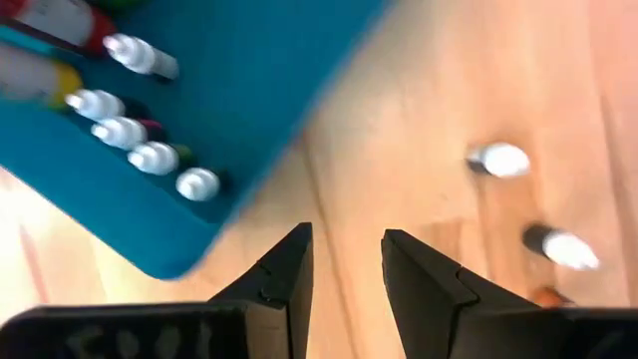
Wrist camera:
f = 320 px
Prompt: How far away from the viewer does the point at 111,127 sit?
Response: 17.2 centimetres

Prompt: How much deeper does the point at 605,276 sit in the image than the point at 156,267?
Response: 5.7 centimetres

Prompt: How far is the point at 104,162 from the point at 398,141?
Response: 19.0 centimetres

Prompt: How much distance separates the camera from the point at 260,79?
Response: 20.8 centimetres

Prompt: How far does the point at 111,127 sit from the point at 605,276?
Response: 31.7 centimetres

